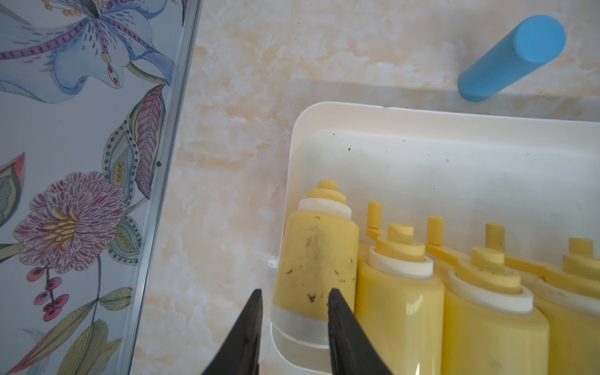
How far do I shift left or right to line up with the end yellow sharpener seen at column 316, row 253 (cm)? Right 1.0 centimeters.
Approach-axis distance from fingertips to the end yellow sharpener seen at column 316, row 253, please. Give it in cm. Approx. 2.4 centimeters.
